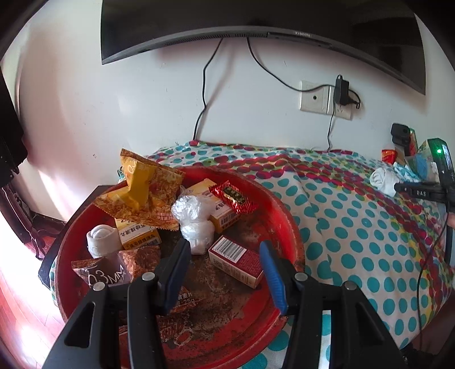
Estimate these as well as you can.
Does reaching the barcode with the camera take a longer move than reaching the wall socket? no
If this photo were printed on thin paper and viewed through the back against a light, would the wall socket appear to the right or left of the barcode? left
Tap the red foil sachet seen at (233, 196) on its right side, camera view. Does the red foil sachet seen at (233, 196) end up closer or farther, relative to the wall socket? farther
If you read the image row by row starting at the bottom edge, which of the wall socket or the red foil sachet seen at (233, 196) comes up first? the red foil sachet
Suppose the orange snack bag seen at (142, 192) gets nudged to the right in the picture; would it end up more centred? yes
